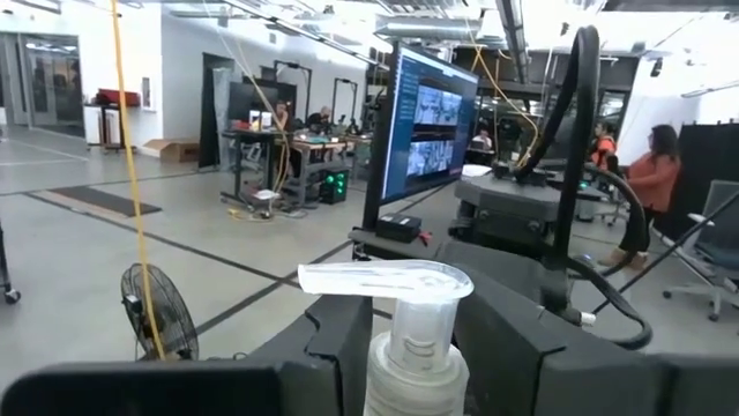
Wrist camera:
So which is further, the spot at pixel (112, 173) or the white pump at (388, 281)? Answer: The spot at pixel (112, 173)
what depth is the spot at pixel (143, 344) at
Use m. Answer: Around 1.64 m
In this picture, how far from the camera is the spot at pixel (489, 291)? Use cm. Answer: Around 8 cm
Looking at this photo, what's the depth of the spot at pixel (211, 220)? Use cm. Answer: Around 405 cm
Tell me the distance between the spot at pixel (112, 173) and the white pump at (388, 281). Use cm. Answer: Around 611 cm
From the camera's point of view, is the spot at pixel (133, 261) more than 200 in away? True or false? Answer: False
